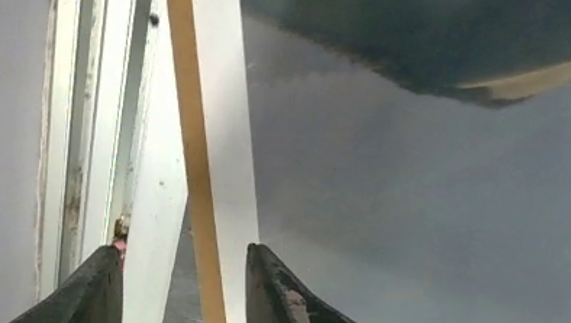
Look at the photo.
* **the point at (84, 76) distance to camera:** 21 centimetres
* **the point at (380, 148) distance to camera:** 15 centimetres
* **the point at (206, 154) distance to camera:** 16 centimetres
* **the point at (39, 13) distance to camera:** 22 centimetres
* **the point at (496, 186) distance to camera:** 14 centimetres
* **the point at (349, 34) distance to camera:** 14 centimetres
